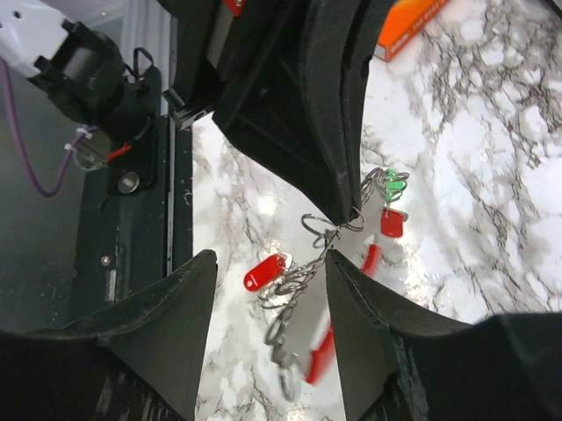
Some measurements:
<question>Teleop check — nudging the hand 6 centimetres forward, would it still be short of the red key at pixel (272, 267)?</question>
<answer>yes</answer>
